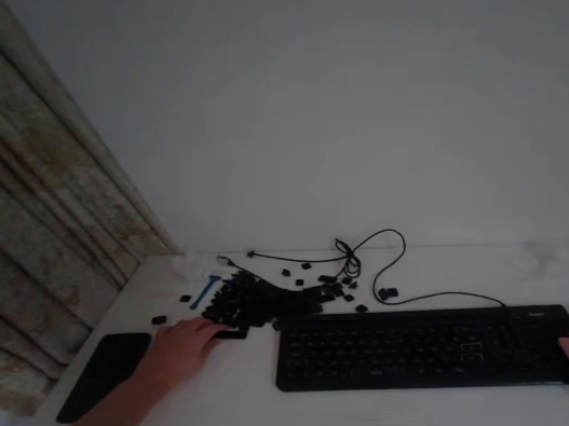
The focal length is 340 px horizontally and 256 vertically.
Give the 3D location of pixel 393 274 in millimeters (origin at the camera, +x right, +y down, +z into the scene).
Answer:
(189, 141, 549)

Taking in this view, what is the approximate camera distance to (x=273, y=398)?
384mm

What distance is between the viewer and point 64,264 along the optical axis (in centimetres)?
50.5

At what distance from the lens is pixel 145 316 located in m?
0.55

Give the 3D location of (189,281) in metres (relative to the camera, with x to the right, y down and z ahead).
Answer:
(-0.173, 0.169, 0.615)

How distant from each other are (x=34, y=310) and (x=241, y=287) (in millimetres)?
284

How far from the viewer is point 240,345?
46.5cm

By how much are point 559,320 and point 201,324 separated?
515 mm

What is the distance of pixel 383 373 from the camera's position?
390mm

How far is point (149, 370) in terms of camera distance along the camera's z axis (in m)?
0.40

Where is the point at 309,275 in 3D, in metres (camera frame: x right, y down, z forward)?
(0.045, 0.150, 0.590)

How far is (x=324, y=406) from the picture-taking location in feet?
1.20

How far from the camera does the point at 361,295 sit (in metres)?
0.52

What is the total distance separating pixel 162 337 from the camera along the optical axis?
45.7 cm
